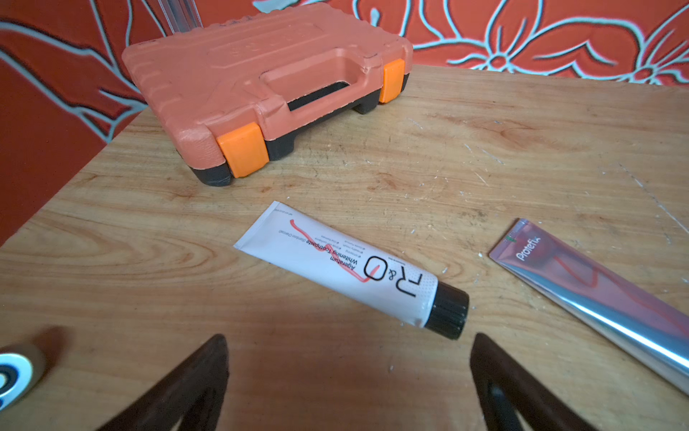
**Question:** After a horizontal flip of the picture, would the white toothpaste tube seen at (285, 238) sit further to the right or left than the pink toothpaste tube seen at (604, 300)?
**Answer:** right

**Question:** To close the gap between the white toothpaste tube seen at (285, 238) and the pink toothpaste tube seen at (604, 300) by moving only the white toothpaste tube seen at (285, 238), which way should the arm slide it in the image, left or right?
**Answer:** right

